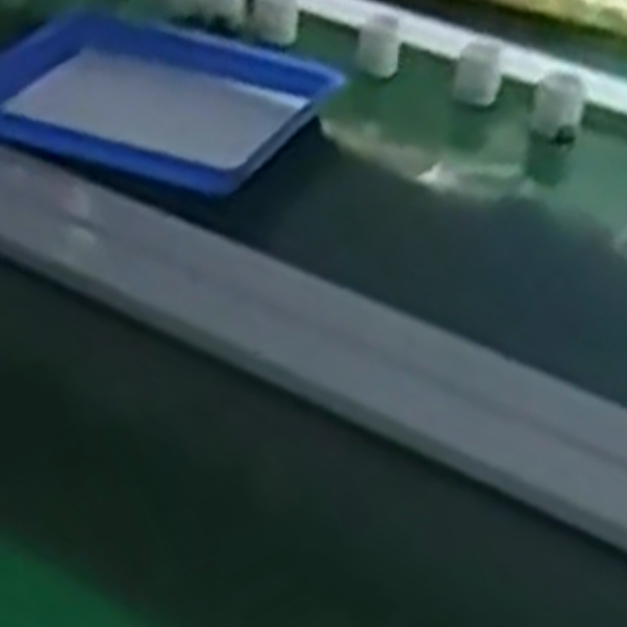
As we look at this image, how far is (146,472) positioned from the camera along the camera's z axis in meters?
1.850

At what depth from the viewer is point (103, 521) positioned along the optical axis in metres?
1.926

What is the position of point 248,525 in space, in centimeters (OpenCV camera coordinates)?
(-8.7, 28.7, 193.6)

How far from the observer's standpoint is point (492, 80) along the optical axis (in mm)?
964

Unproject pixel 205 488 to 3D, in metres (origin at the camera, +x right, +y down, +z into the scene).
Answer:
(-0.140, 0.229, 1.864)

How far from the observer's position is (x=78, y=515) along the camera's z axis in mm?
1933

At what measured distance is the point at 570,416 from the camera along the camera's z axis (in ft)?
2.229

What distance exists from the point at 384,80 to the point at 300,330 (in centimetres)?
35.7

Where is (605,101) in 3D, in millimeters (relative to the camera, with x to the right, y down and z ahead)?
(185, -134, 942)

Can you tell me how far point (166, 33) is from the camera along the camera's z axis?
1.050 meters

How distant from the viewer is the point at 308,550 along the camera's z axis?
1946mm

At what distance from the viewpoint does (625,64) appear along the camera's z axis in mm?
1048

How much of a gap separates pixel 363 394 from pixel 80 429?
1221 mm

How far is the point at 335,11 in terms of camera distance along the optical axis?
1.040 meters

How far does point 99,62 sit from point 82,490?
1046 mm

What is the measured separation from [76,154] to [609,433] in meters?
0.365

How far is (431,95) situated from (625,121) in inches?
5.13

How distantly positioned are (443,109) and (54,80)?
262 mm
